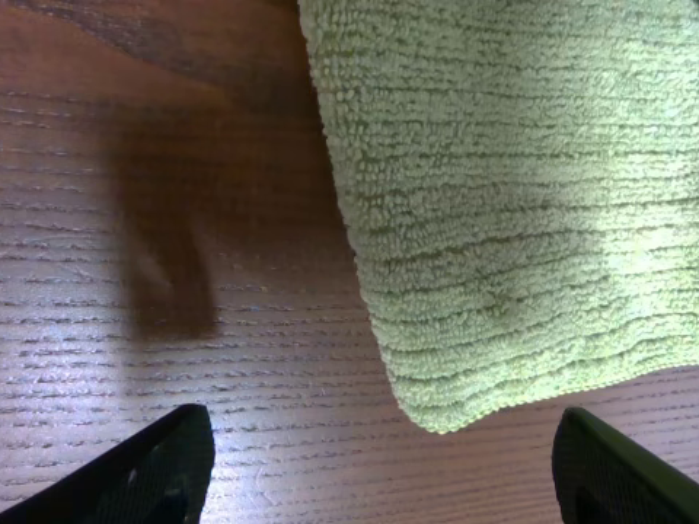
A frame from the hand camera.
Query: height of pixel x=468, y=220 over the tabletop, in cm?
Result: 0.0 cm
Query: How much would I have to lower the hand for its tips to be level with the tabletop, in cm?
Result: 3.3 cm
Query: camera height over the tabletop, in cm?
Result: 11.4 cm
